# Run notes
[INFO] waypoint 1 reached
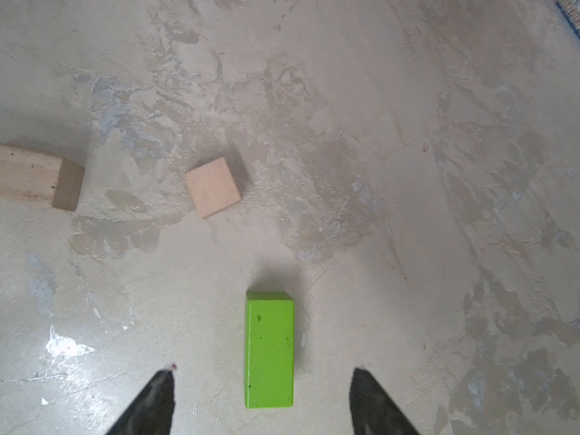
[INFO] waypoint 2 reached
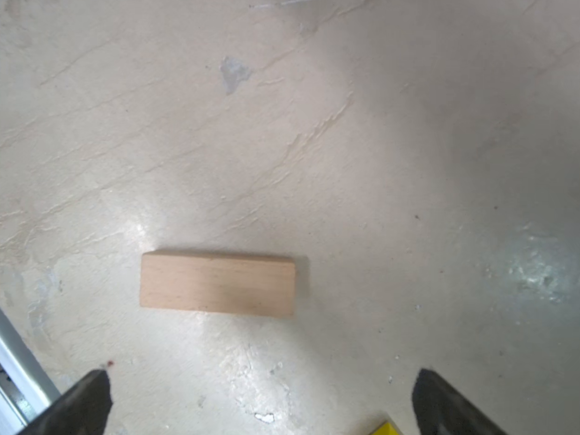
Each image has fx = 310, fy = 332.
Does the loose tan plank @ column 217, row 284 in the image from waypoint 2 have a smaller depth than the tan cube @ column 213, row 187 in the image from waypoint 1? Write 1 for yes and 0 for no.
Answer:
1
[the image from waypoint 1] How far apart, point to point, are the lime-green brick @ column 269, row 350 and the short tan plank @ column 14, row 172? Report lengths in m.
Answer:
Roughly 0.180 m
